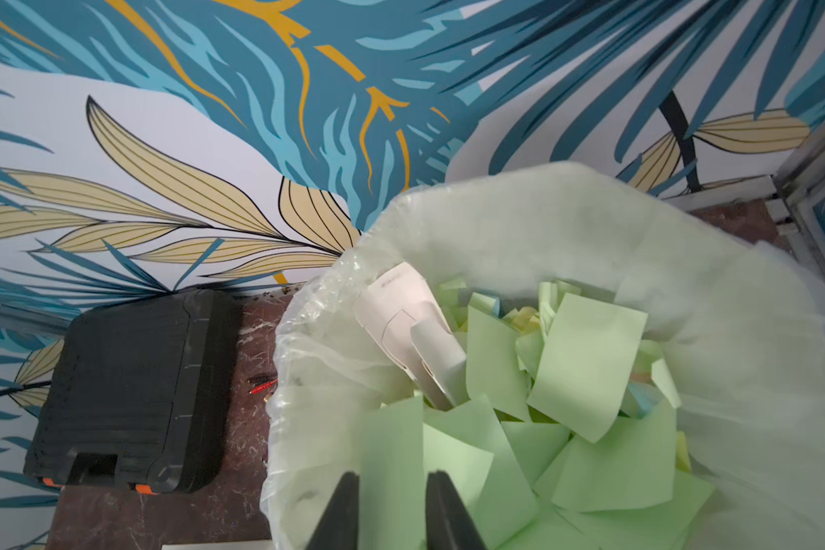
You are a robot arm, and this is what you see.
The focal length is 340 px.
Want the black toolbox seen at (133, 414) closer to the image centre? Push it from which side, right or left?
left
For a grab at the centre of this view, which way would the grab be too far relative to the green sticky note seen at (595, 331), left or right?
left
